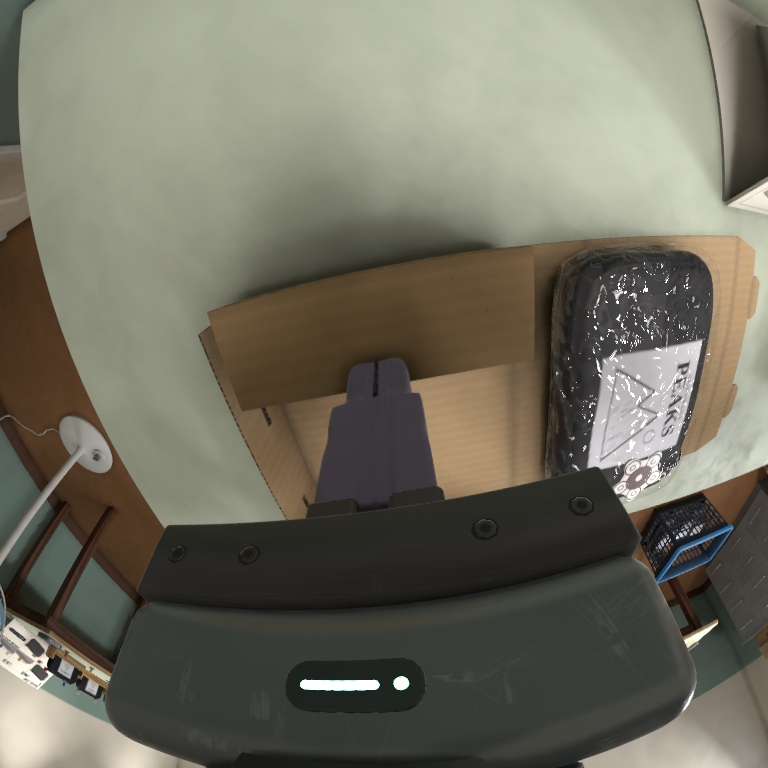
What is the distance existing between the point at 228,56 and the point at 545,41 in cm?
18.4

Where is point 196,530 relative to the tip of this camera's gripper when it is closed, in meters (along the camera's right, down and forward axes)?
(-0.040, 0.029, -0.085)

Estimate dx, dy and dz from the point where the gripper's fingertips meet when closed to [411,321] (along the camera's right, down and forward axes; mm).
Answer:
(12, -29, 1)

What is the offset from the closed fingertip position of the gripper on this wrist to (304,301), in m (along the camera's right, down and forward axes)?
(-0.035, -0.039, 0.005)

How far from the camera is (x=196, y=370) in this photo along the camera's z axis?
0.785ft

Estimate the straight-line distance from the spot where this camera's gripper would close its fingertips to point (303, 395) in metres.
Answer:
0.035

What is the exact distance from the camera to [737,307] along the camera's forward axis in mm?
211

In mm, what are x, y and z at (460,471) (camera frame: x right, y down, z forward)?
(61, 69, 284)

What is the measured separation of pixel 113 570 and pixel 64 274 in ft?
8.696

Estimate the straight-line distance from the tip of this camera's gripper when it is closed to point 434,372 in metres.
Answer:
0.023

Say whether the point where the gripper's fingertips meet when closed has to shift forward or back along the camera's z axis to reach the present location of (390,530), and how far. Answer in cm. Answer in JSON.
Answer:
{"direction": "back", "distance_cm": 9.2}

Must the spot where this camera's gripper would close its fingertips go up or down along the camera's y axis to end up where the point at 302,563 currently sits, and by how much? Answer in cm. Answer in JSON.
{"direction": "down", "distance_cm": 2.9}

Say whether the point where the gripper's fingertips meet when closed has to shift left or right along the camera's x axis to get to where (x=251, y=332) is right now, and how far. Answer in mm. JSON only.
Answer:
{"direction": "left", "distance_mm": 60}

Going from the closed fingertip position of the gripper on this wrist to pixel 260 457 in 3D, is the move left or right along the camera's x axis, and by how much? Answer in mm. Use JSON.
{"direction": "left", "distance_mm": 75}

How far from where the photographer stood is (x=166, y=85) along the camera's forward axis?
14.4 centimetres

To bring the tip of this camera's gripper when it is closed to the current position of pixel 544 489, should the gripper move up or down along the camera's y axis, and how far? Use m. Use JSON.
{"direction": "down", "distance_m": 0.017}

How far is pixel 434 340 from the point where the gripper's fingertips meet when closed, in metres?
0.030

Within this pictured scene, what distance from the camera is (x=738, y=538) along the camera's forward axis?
1.671m

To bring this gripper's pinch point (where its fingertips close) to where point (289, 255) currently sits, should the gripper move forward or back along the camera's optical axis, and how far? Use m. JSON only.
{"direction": "forward", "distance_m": 0.050}

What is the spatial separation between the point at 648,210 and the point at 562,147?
0.076m
